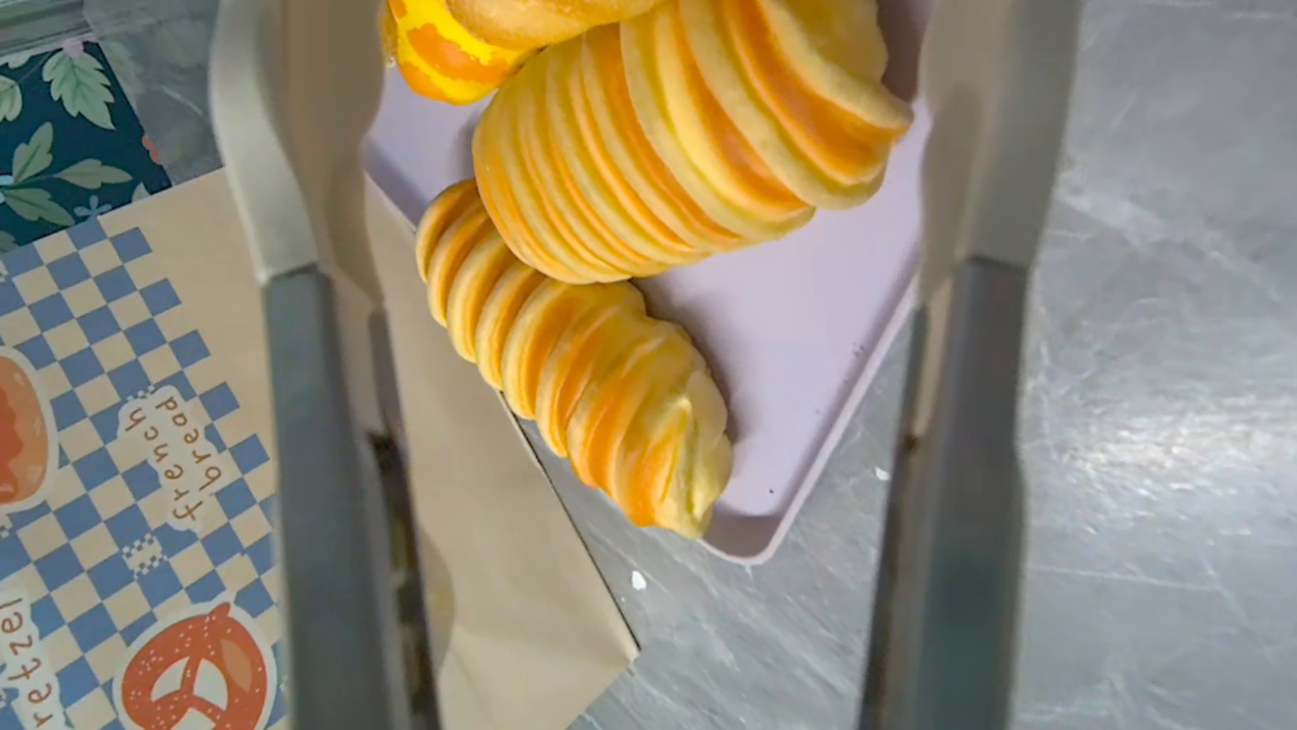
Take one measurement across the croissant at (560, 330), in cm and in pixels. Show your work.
Physical size ≈ 14.1 cm
Opposite edges: (435, 201), (719, 495)
Size in the image = √((719 − 435)² + (495 − 201)²) = 409 px
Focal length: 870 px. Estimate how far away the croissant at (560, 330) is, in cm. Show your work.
Depth = focal length × physical size / size in the image = 870 × 14.1 / 409 = 30.0 cm
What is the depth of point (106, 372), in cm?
34.5
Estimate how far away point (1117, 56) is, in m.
0.158
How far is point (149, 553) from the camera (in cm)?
33.1
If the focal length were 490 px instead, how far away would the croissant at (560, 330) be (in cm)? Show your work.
Depth = focal length × physical size / size in the image = 490 × 14.1 / 409 = 16.9 cm
